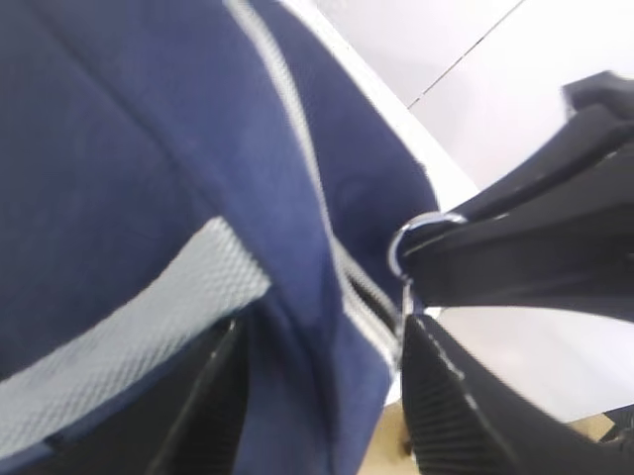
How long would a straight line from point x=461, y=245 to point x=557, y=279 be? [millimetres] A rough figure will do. About 28 mm.
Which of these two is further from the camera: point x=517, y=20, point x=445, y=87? Point x=445, y=87.
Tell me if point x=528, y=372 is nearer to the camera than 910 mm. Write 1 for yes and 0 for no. 0
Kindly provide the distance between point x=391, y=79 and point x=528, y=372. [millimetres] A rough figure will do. About 741 mm.
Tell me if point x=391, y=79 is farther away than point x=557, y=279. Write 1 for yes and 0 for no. 1
